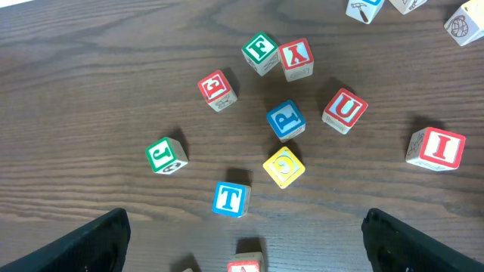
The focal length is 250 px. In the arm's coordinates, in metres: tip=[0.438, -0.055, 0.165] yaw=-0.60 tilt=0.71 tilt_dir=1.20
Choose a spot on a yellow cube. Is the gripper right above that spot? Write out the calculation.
Yellow cube: at (284, 167)
Where the gripper would land: (274, 205)
Error right in the picture ~ 0.013 m
Error up in the picture ~ 0.036 m
Picture right, in the arm's axes = (cos(yaw), sin(yaw)) = (cos(-0.60), sin(-0.60)) = (0.825, -0.565)
Picture up, in the arm's axes = (-sin(yaw), cos(yaw)) = (0.565, 0.825)
Move = error right * picture right + error up * picture up = 0.013 * (0.825, -0.565) + 0.036 * (0.565, 0.825) = (0.031, 0.022) m
Goal = tip + move = (0.438, -0.055) + (0.031, 0.022) = (0.469, -0.033) m
Distance to move = sqrt(0.031**2 + 0.022**2) = 0.038 m
Lined up (within 0.02 m)? 0.038 >= 0.02, so no
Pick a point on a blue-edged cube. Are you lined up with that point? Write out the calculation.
Blue-edged cube: at (286, 120)
Where the gripper would land: (274, 205)
Error right in the picture ~ 0.015 m
Error up in the picture ~ 0.082 m
Picture right, in the arm's axes = (cos(yaw), sin(yaw)) = (cos(-0.60), sin(-0.60)) = (0.825, -0.565)
Picture up, in the arm's axes = (-sin(yaw), cos(yaw)) = (0.565, 0.825)
Move = error right * picture right + error up * picture up = 0.015 * (0.825, -0.565) + 0.082 * (0.565, 0.825) = (0.059, 0.059) m
Goal = tip + move = (0.438, -0.055) + (0.059, 0.059) = (0.497, 0.004) m
Distance to move = sqrt(0.059**2 + 0.059**2) = 0.083 m
Lined up (within 0.02 m)? 0.083 >= 0.02, so no
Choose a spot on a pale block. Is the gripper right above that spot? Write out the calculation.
Pale block: at (360, 14)
Where the gripper would land: (274, 205)
Error right in the picture ~ 0.100 m
Error up in the picture ~ 0.203 m
Picture right, in the arm's axes = (cos(yaw), sin(yaw)) = (cos(-0.60), sin(-0.60)) = (0.825, -0.565)
Picture up, in the arm's axes = (-sin(yaw), cos(yaw)) = (0.565, 0.825)
Move = error right * picture right + error up * picture up = 0.100 * (0.825, -0.565) + 0.203 * (0.565, 0.825) = (0.197, 0.111) m
Goal = tip + move = (0.438, -0.055) + (0.197, 0.111) = (0.635, 0.056) m
Distance to move = sqrt(0.197**2 + 0.111**2) = 0.226 m
Lined up (within 0.02 m)? 0.226 >= 0.02, so no
